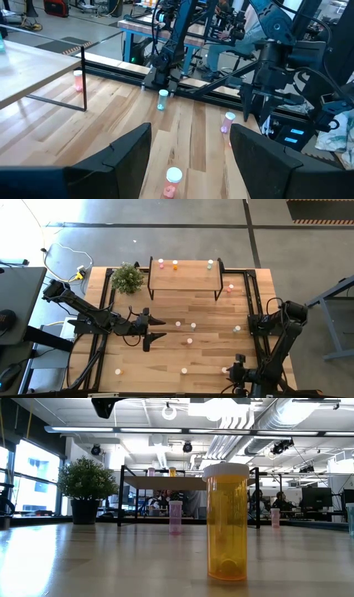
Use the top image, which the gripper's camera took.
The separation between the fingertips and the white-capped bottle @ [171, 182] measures 22.4 cm.
